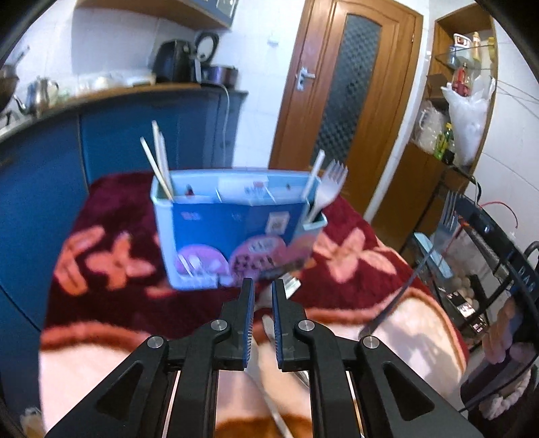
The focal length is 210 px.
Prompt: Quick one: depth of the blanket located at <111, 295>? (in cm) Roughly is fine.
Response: Estimated at 18 cm.

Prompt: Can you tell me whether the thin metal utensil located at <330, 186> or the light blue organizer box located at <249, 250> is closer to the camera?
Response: Pretty sure it's the light blue organizer box.

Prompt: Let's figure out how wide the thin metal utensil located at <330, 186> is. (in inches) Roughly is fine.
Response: My estimate is 1 in.

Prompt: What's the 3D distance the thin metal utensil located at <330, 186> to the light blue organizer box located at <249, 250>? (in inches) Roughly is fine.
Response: approx 5 in

